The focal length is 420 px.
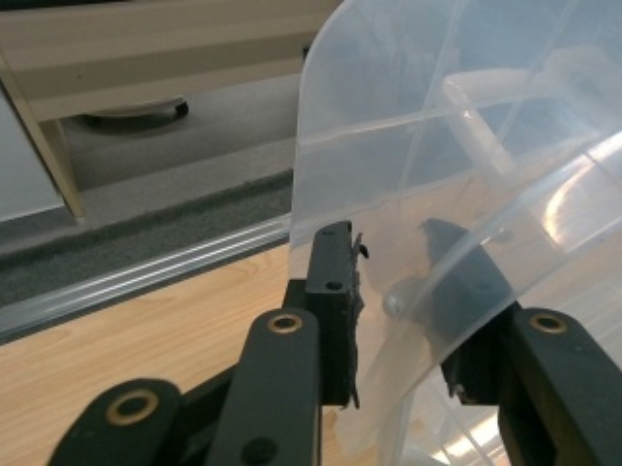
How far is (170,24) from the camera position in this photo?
1.120 metres

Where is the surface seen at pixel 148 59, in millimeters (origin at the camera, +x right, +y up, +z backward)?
(-427, 461, -1151)

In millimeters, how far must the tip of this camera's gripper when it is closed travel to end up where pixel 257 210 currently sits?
1262

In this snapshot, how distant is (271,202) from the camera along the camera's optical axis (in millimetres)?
1386

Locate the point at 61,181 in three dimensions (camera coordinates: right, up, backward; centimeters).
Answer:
(-69.3, 14.4, -123.3)

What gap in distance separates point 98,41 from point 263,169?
610mm

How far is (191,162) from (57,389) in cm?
127.3

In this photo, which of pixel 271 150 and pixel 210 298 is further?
pixel 271 150

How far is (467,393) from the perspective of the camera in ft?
0.266

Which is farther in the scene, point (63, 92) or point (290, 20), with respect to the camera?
point (290, 20)

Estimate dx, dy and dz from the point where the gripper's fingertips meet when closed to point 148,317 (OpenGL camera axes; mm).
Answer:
(-159, -66, -266)

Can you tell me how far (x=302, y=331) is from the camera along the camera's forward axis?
0.231 feet

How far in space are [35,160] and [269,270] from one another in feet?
3.352

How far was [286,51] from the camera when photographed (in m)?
1.315

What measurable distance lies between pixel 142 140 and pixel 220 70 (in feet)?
1.712

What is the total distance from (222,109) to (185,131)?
0.681ft

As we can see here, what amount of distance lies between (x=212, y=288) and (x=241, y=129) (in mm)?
1387

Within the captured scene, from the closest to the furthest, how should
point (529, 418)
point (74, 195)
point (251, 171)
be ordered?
point (529, 418)
point (74, 195)
point (251, 171)

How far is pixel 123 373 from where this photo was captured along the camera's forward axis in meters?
0.341

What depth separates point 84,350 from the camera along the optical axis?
13.97 inches

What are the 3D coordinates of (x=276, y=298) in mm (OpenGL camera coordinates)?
(-30, -60, -394)

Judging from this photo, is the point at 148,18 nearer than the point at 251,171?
Yes

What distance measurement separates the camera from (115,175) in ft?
4.822

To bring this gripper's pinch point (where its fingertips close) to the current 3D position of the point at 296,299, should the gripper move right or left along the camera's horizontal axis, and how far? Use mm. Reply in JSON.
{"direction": "left", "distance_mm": 22}

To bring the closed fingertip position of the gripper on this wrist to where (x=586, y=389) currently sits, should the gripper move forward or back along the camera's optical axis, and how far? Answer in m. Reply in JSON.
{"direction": "back", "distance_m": 0.059}

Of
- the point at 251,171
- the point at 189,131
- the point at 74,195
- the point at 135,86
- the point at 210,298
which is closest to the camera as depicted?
the point at 210,298

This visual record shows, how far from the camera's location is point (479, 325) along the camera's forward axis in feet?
0.244
